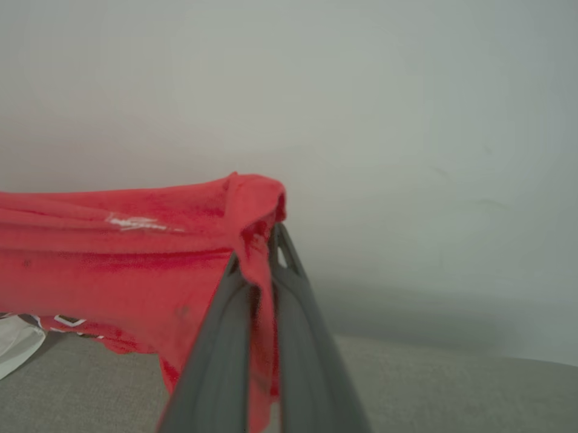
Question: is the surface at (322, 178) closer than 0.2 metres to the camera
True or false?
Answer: false

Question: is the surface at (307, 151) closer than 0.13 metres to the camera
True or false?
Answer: false

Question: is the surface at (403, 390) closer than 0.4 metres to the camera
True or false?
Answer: true

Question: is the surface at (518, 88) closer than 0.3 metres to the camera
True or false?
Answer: true

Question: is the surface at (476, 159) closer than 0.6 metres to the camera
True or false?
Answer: true

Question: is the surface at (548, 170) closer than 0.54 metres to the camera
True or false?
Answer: true

